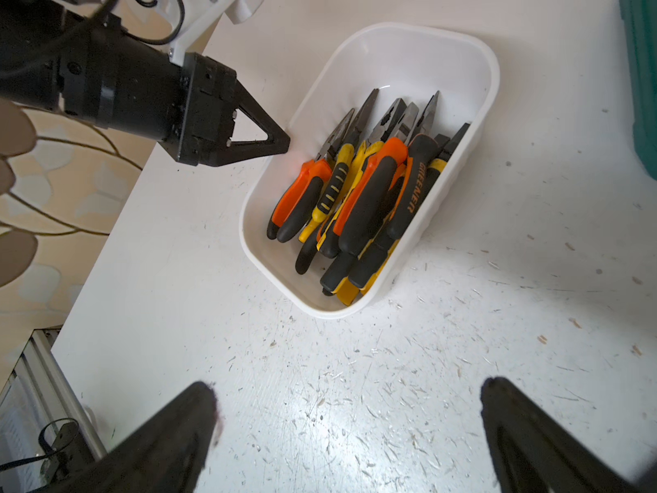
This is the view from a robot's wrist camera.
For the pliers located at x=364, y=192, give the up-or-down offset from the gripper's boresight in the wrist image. up by 2.2 centimetres
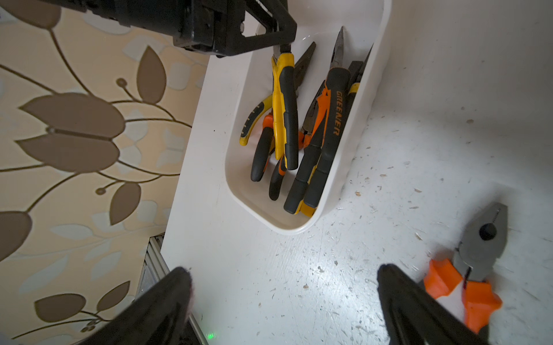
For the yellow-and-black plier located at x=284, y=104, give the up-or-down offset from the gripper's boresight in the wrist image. up by 5.5 centimetres
